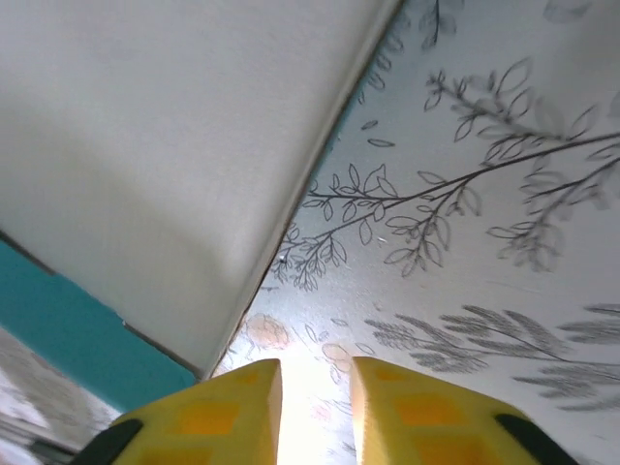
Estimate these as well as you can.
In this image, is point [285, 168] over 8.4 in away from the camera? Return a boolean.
false
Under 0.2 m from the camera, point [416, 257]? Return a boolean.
true
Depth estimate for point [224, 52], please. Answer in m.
Roughly 0.086 m.
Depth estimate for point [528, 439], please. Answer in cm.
Approximately 5.6 cm.
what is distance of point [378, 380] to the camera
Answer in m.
Approximately 0.077 m.
